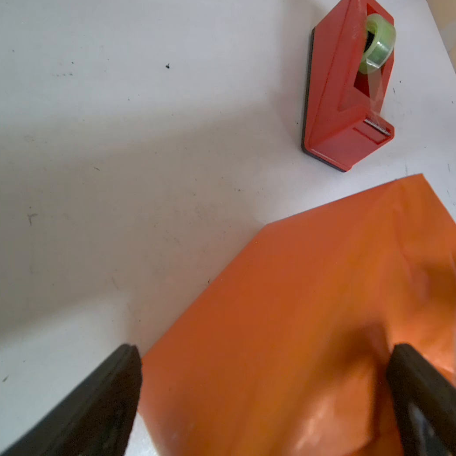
[request] sideways and vertical correction to aim the gripper at the red tape dispenser?
[reply] To aim the arm at the red tape dispenser, jog it 3.0 inches to the right and 2.3 inches up.
[request] Tool tip moves 20 inches along its heading. Still short of the red tape dispenser afterwards?
[reply] no
